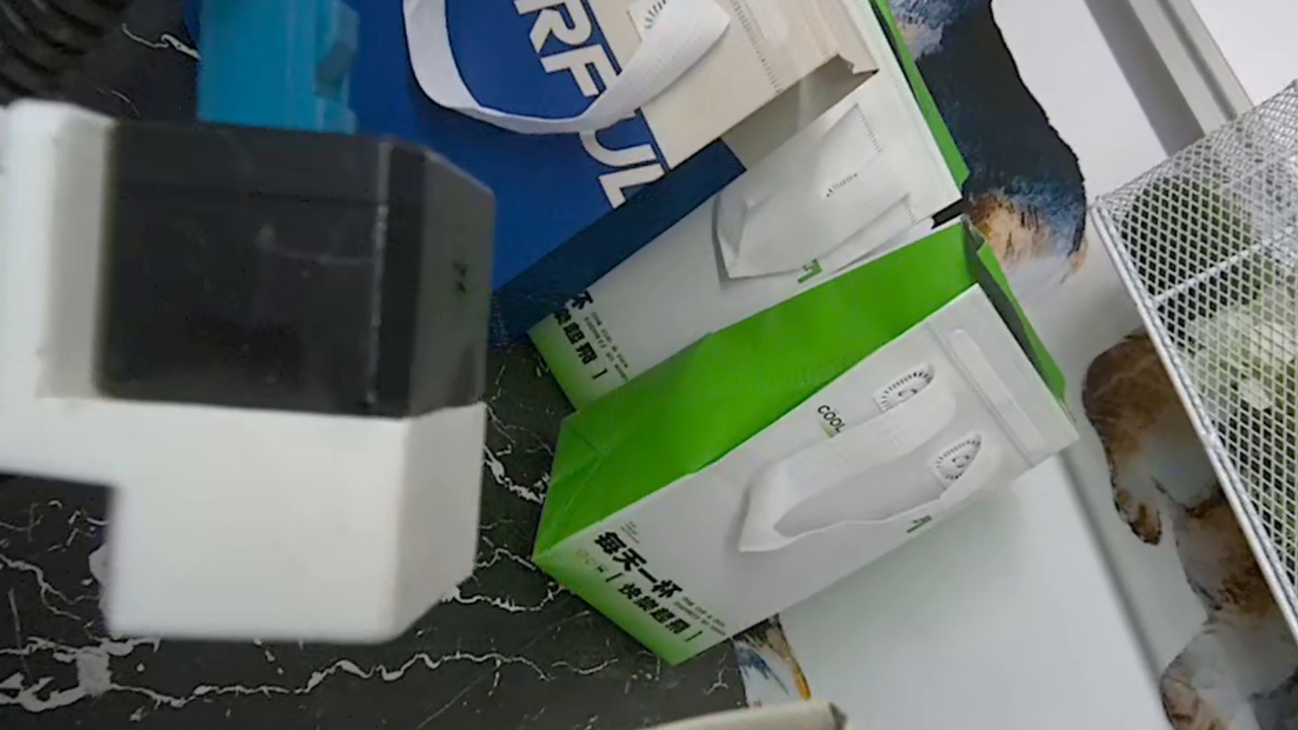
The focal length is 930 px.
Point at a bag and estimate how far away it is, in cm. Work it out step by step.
Location: (835, 421)
Edge pixels: (560, 579), (1022, 316)
Size in the image = sqrt((1022 - 560)**2 + (579 - 316)**2) = 532 px
True size ~ 26.1 cm
Depth = focal length * true size / size in the image = 930 * 26.1 / 532 = 45.6 cm
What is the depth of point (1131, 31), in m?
0.616
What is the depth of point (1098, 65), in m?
0.621
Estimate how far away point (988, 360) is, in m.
0.422
